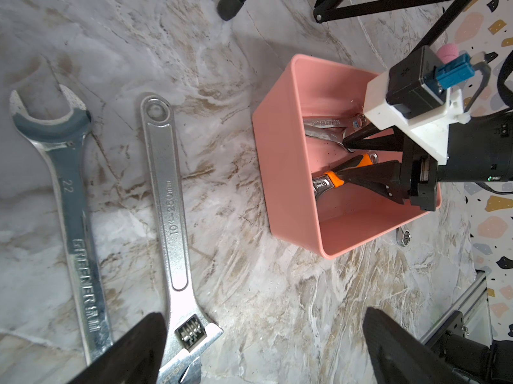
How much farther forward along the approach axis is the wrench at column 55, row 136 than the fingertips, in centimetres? 9.0 cm along the approach axis.
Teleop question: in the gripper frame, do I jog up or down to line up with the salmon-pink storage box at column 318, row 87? Go up.
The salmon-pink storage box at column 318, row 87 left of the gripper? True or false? False
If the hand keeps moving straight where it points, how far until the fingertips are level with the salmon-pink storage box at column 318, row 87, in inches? Roughly 7.4 in ahead of the tips.
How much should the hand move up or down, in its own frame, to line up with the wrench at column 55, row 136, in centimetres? You'd move 5.7 cm up.
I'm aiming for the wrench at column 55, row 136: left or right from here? Easy: left.
